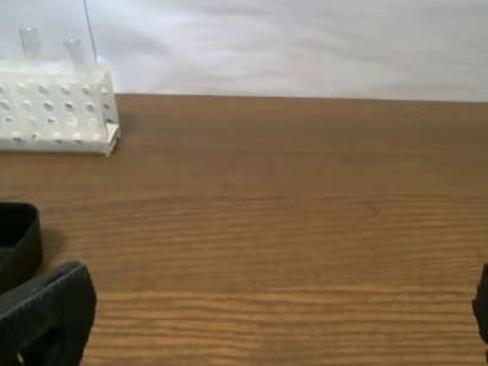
To line up with the rack at (21, 108), the gripper must shift left.
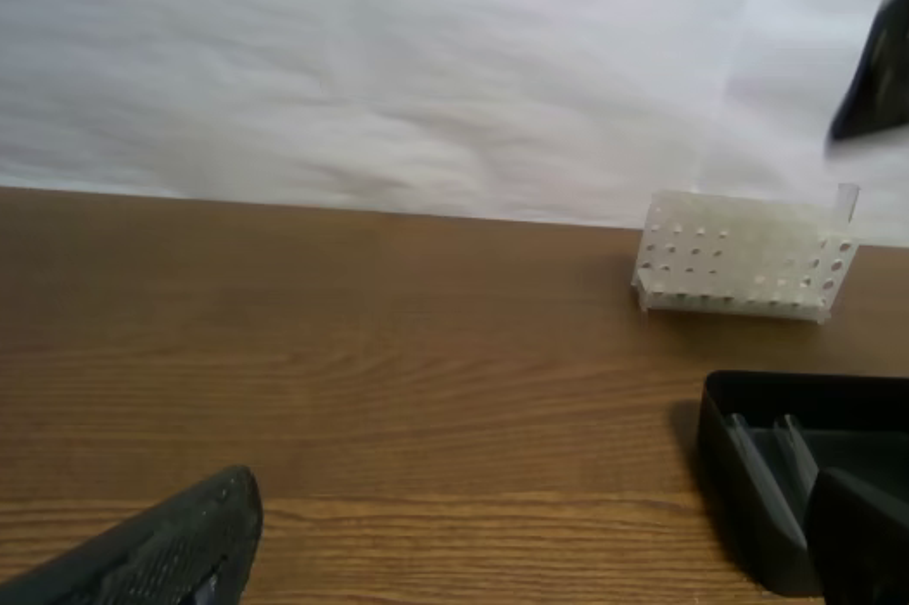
To line up with the pale rack at (743, 254), the gripper must shift right.
